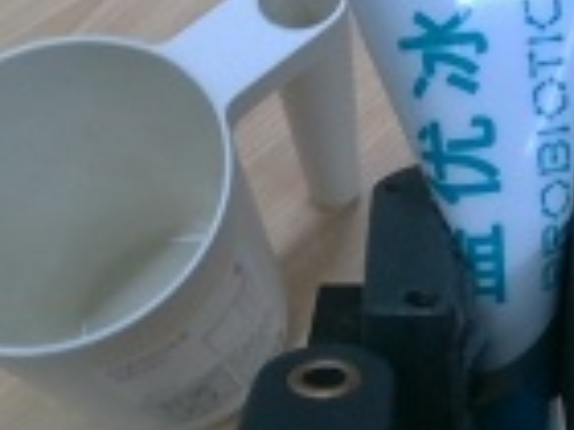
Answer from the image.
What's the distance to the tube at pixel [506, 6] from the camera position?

3.1 inches, roughly.

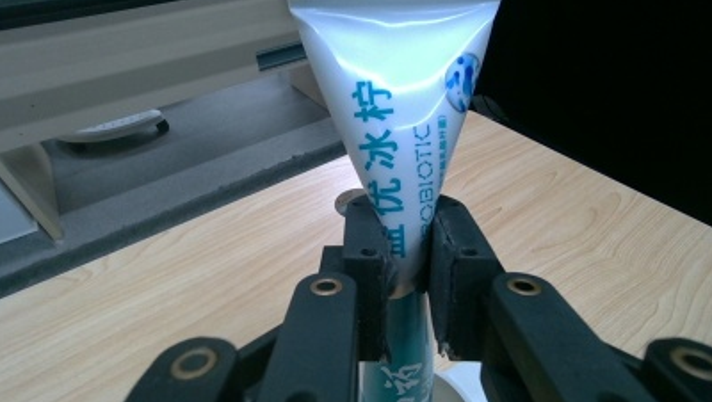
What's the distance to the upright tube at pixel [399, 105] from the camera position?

3.1 inches, roughly.

